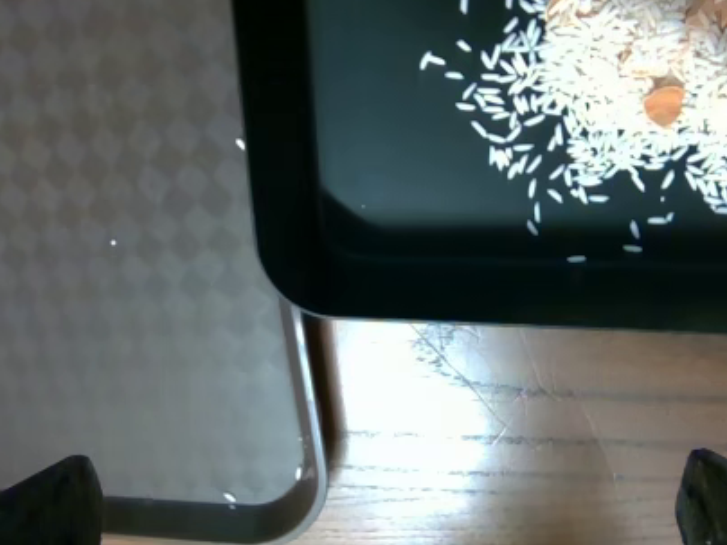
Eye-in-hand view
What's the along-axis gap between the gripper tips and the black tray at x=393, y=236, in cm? 14.2 cm.
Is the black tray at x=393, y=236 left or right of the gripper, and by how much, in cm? Right by 0.5 cm.
